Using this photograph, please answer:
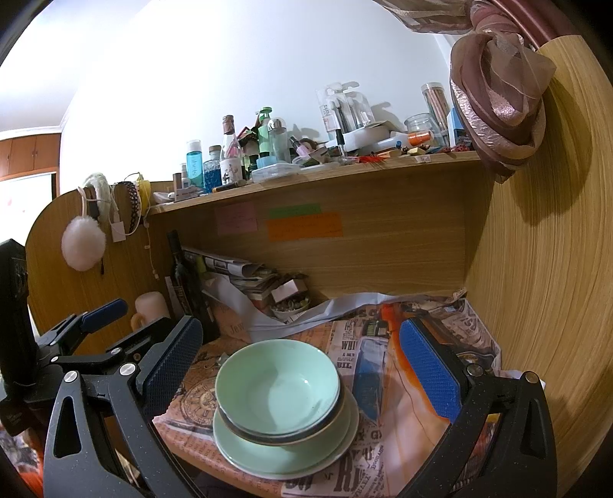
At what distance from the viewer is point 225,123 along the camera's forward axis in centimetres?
43.5

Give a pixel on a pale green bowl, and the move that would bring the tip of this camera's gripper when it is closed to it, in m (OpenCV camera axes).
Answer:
(278, 387), offset (-0.030, 0.144, 0.153)

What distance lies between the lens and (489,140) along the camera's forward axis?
5.40 inches

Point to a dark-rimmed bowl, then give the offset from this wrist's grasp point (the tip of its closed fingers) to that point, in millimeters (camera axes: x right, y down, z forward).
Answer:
[268, 435], offset (-32, 146, 56)

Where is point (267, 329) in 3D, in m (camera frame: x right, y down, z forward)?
(-0.078, 0.187, 0.558)

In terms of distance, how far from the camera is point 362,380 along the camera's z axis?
34.5 centimetres

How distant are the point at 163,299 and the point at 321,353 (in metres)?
0.434

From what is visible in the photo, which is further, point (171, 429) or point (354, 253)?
point (354, 253)

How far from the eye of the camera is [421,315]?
20.54 inches

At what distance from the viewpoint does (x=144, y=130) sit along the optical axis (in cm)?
74.5

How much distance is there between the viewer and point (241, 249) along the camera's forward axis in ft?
2.317

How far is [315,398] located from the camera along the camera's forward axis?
0.254 m

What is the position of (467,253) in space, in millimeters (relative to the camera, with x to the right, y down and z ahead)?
(401, 0, 462)

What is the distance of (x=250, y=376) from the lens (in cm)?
28.8

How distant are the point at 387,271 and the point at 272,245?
319mm

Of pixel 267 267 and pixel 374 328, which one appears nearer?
pixel 374 328

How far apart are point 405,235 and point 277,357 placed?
1.350 feet

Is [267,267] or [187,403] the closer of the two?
[187,403]

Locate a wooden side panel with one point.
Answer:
(536, 268)

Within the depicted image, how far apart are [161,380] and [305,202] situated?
0.568 meters
